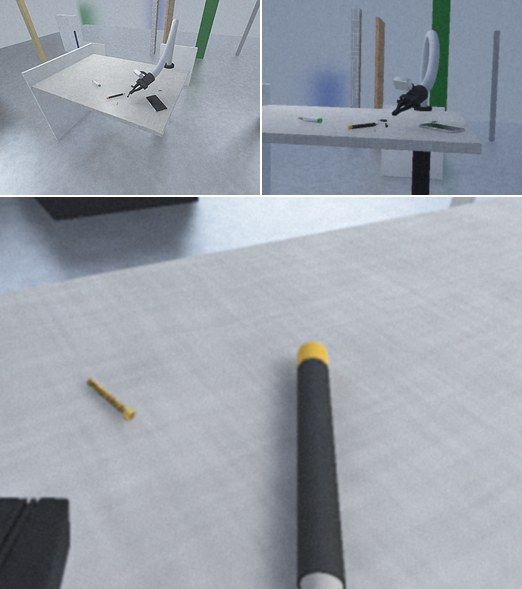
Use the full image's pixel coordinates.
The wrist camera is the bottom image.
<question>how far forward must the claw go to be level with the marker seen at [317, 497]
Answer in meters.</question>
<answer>0.050 m</answer>
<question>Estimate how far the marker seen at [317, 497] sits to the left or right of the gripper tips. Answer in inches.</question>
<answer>2.7 in to the right</answer>
